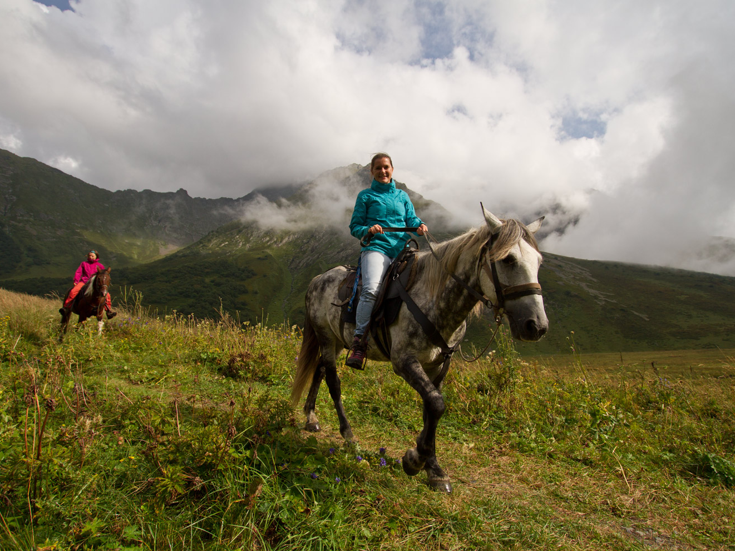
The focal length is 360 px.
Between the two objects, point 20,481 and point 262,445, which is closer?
point 20,481

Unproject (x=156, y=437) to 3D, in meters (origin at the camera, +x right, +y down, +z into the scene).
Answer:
(-1.77, 1.37, 3.13)

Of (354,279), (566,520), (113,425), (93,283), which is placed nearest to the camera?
(566,520)

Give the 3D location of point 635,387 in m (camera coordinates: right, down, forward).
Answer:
(5.22, 2.18, 6.86)

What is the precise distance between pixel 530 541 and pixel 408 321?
2.23 meters

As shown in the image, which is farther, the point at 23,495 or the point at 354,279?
the point at 354,279

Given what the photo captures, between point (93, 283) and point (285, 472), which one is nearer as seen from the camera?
point (285, 472)

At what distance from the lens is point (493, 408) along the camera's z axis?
633cm

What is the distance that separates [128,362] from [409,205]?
663cm

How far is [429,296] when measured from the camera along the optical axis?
419cm

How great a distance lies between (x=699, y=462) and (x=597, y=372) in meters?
3.86

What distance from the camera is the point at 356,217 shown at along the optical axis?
5.35 metres

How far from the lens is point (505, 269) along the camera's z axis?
3523mm

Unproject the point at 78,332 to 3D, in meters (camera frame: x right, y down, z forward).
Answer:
(-7.24, 1.44, 9.36)

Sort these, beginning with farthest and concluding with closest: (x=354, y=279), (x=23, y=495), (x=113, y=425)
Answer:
(x=354, y=279), (x=113, y=425), (x=23, y=495)

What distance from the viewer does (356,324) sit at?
15.2 feet

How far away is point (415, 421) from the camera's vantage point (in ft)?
19.9

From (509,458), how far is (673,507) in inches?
67.6

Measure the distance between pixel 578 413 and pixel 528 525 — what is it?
3.37m

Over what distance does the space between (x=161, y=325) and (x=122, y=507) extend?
909 cm

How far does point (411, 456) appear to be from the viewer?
385cm

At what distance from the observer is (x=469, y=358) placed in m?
4.47

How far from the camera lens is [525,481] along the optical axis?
4209mm
